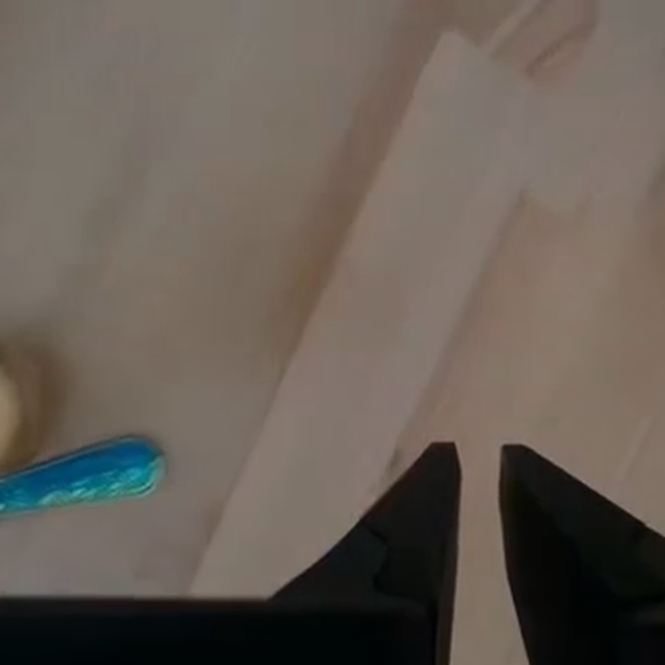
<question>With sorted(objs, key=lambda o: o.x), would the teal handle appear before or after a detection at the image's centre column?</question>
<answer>before</answer>
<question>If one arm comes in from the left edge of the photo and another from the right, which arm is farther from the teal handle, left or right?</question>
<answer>right</answer>
